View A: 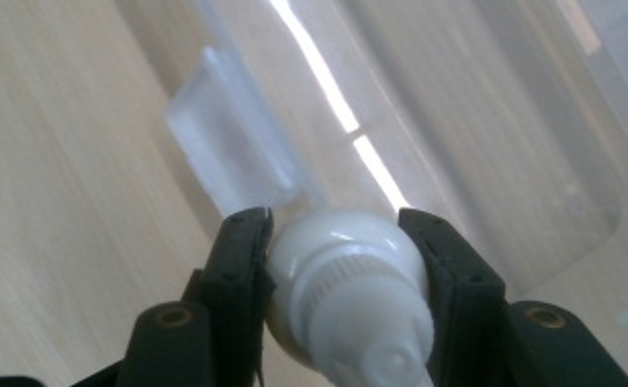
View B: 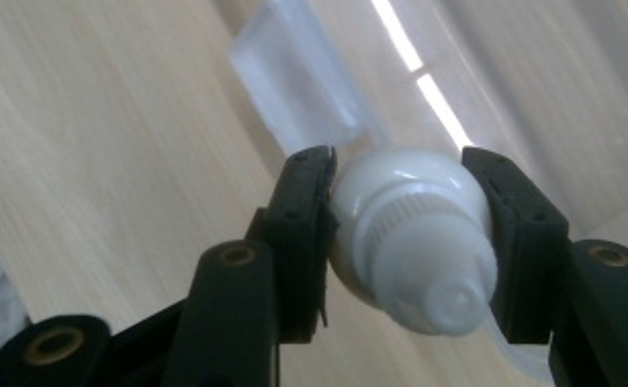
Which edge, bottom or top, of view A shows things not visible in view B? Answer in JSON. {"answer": "top"}
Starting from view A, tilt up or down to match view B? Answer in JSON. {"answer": "down"}
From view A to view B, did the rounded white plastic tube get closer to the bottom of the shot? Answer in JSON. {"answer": "no"}
